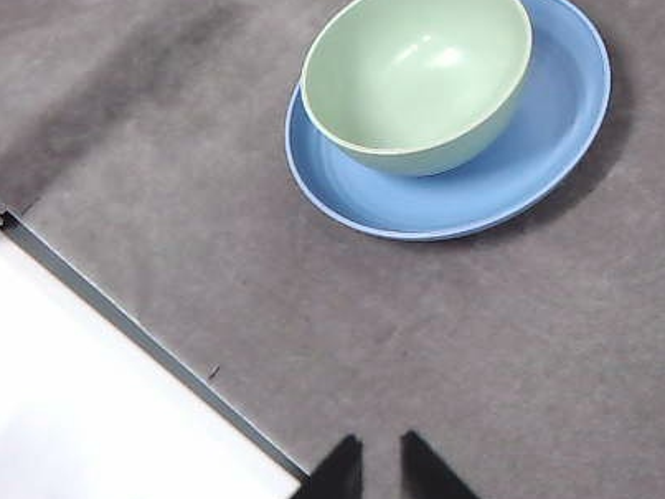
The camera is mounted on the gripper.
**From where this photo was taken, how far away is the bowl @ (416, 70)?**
19.0 in

